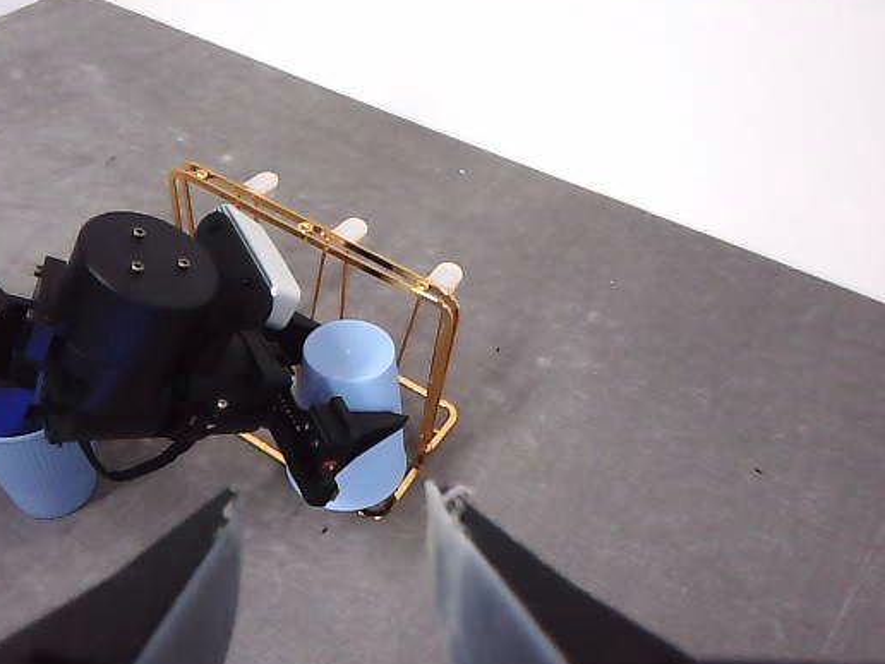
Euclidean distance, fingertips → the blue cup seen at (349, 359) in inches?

12.1 in.

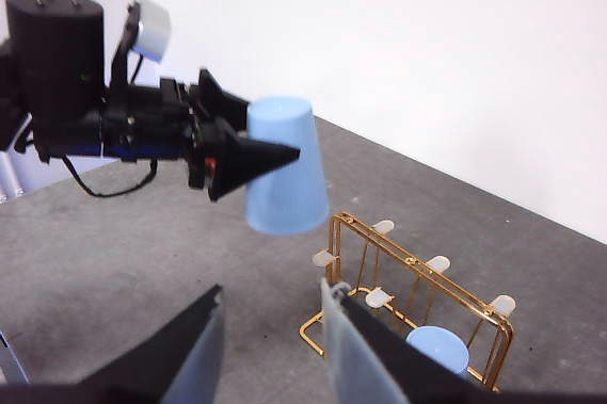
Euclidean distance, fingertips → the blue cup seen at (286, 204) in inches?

12.1 in.

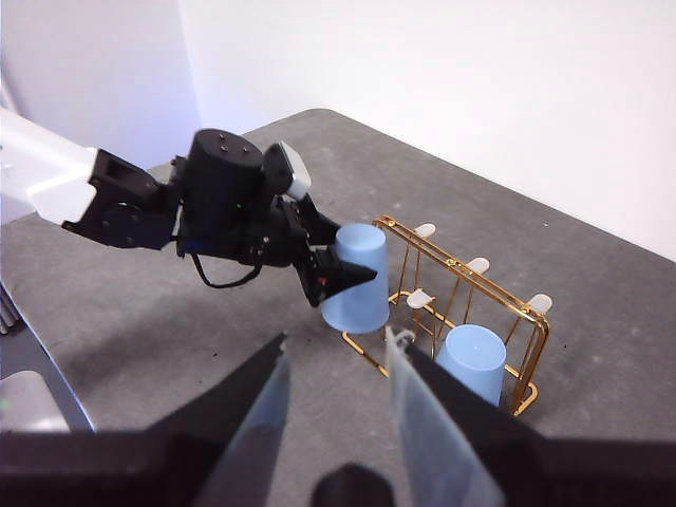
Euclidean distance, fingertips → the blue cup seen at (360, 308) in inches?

15.1 in.

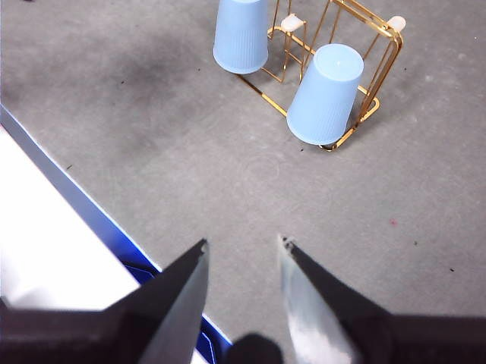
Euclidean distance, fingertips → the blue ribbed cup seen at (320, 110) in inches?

12.5 in.

